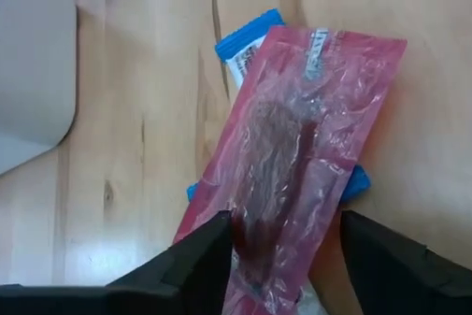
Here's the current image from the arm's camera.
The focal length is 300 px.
Along the image's vertical axis, the blue-and-white bar at pixel (243, 47) is displaced from the pink packet at pixel (285, 160) in this direction: up.
To line up with the blue-and-white bar at pixel (243, 47), the gripper should sidestep left.
